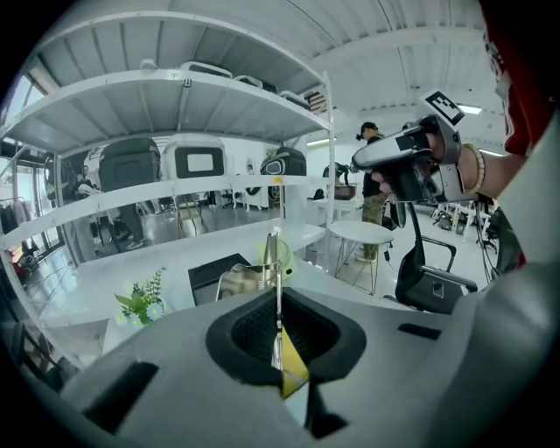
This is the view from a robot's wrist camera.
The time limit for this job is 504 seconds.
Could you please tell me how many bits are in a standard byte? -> Eight bits
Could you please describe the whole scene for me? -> This is a wide, fisheye view of a bright indoor space with a white ceiling and tall pale metal shelves holding bags or cases. The grey body of a gripper fills the foreground, with a leafy plant beyond it on the left. On the right, a hand holds up a grey and black device, and a person stands further back.
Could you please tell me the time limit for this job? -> 504 seconds
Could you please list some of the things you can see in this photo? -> I can see metal shelving, several bags or cases, a green plant, a round white table, a black office chair, a person in the background and someone's hand holding a device.
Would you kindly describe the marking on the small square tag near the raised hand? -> It has a blocky black-and-white pattern, much like a printed fiducial marker.
Let me check the distance from the spot at (180, 249) to the container at (212, 270). -> 51 cm
